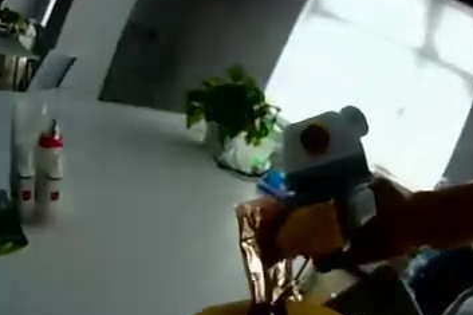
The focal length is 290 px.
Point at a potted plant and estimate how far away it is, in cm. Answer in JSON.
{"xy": [232, 105], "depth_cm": 109.3}
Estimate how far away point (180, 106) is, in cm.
290.4
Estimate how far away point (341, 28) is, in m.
2.331
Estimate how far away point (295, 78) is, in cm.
251.4
